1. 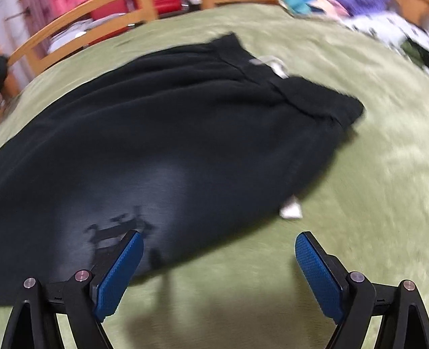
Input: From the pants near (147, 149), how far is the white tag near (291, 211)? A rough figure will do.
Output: Measured point to point, the pants near (147, 149) and the white tag near (291, 211) are 15 centimeters apart.
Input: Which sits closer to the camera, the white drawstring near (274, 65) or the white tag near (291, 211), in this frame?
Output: Comparing the white drawstring near (274, 65) with the white tag near (291, 211), the nearer to the camera is the white tag.
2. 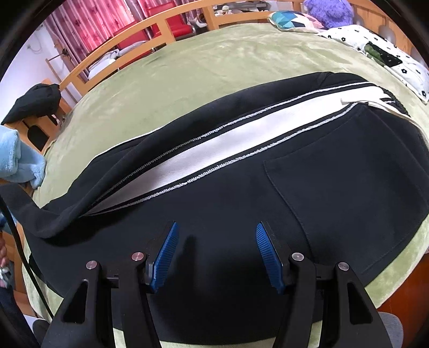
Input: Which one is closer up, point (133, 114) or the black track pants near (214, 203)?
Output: Measured from the camera, the closer of point (133, 114) and the black track pants near (214, 203) is the black track pants near (214, 203).
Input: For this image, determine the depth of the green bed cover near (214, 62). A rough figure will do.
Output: The camera depth at the green bed cover near (214, 62) is 39 centimeters.
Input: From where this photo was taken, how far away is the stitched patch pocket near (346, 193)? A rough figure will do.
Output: In camera coordinates, the stitched patch pocket near (346, 193) has a depth of 12 centimeters.
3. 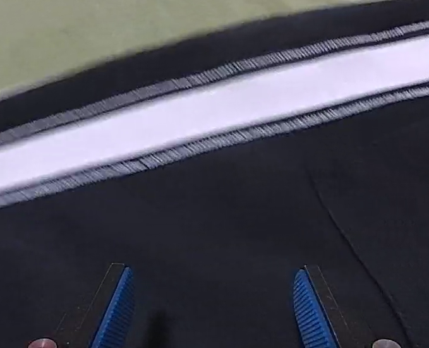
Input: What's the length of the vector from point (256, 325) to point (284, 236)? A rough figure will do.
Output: The distance from point (256, 325) to point (284, 236) is 4 centimeters.
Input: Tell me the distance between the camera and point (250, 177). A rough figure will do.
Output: The image puts point (250, 177) at a depth of 20 centimeters.
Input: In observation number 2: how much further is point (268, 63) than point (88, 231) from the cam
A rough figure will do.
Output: The depth gap between point (88, 231) and the farther point (268, 63) is 15 centimeters.
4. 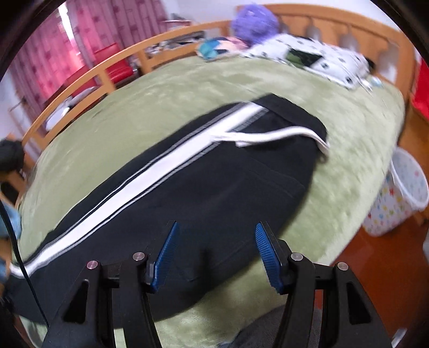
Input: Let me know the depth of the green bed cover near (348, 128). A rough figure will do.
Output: The camera is separated from the green bed cover near (348, 128) by 27 centimeters.
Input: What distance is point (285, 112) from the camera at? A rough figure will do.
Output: The distance between the lens and point (285, 112) is 24 centimeters.
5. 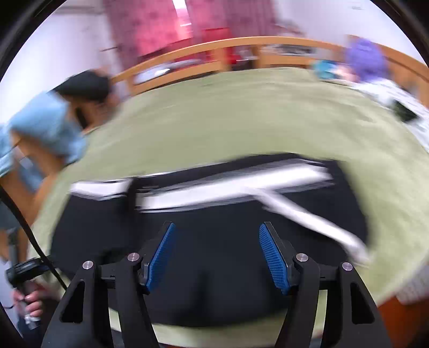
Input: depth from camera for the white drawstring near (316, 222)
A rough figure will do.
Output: Measured from the camera, the white drawstring near (316, 222) is 19 centimeters away.
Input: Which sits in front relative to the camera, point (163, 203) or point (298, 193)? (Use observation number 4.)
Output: Point (163, 203) and point (298, 193) differ in depth, and the closer of them is point (298, 193).
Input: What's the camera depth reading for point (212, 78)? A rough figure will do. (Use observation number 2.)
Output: From the lens, point (212, 78) is about 33 centimeters away.
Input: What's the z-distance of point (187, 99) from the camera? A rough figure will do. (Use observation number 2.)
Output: The camera is separated from point (187, 99) by 30 centimeters.
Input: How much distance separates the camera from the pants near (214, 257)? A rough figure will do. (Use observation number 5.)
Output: From the look of it, the pants near (214, 257) are 19 centimeters from the camera.
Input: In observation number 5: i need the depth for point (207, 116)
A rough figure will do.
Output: Seen from the camera, point (207, 116) lies at a depth of 50 centimeters.
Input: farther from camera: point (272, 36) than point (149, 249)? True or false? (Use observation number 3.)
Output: true
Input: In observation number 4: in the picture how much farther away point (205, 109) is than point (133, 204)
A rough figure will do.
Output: Subtracting the depth of point (133, 204) from that of point (205, 109) gives 16 centimeters.
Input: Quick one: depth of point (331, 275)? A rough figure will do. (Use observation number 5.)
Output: The z-distance from the camera to point (331, 275) is 6 centimeters.
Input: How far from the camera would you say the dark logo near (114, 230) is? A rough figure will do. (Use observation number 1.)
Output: The dark logo near (114, 230) lies at roughly 16 centimeters from the camera.
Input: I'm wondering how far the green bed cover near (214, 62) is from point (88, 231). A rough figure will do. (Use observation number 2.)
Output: Point (88, 231) and the green bed cover near (214, 62) are 50 centimeters apart.
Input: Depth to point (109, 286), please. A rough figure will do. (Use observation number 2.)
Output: Along the camera's viewing axis, point (109, 286) is 6 centimeters out.
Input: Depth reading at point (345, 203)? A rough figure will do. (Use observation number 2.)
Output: Measured from the camera, point (345, 203) is 12 centimeters away.
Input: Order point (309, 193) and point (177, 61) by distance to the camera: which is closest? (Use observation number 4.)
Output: Checking point (309, 193) against point (177, 61), the one with less depth is point (309, 193).
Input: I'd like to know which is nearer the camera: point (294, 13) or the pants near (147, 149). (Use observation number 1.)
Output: In the depth comparison of point (294, 13) and the pants near (147, 149), the closer one is the pants near (147, 149).
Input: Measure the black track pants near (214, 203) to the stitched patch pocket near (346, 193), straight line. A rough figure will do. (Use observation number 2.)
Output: A straight line from the black track pants near (214, 203) to the stitched patch pocket near (346, 193) would be 13 centimeters long.
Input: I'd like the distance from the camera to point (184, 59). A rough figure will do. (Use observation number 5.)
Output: Point (184, 59) has a depth from the camera of 160 centimeters.
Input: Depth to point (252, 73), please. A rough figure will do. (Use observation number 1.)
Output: The distance between the camera and point (252, 73) comes out to 26 centimeters.
